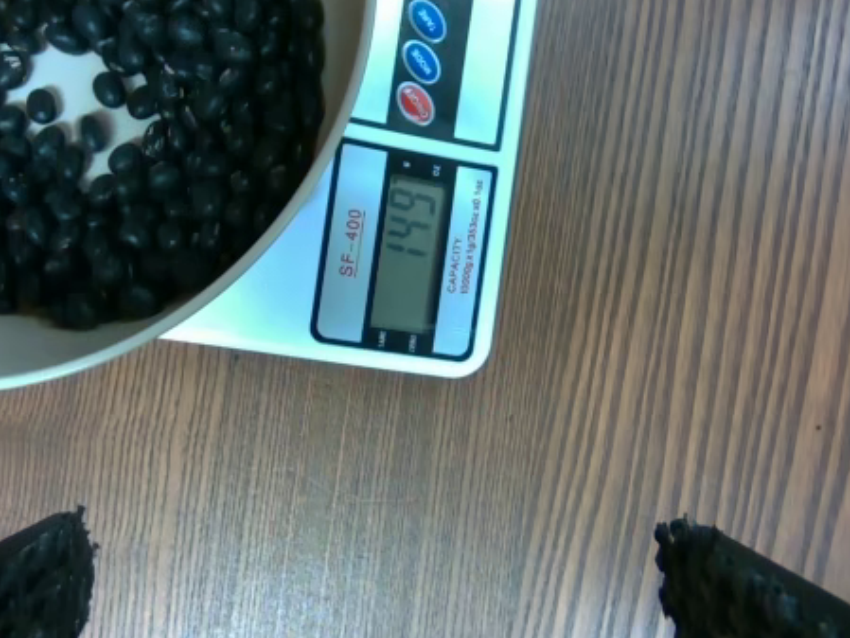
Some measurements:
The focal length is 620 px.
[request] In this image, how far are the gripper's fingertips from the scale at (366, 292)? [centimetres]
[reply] 11.8 cm
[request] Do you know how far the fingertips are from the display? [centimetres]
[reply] 11.9 cm
